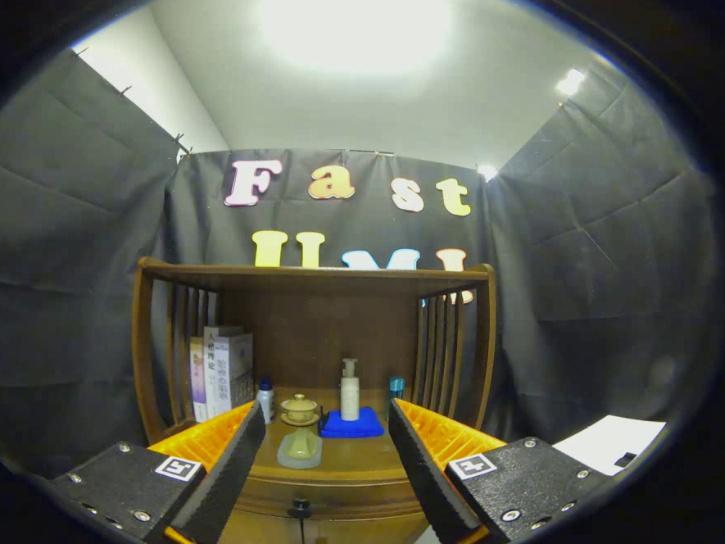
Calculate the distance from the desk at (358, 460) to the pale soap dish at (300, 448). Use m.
Close to 0.11m.
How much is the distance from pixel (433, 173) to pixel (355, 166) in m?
My estimate is 0.47m.
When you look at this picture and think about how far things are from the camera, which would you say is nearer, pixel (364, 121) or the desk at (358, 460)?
The desk at (358, 460) is in front.
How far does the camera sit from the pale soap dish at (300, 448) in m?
The depth is 0.35m.
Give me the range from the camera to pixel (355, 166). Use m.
I'd say 1.46m.
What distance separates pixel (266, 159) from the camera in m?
Its depth is about 1.41m.
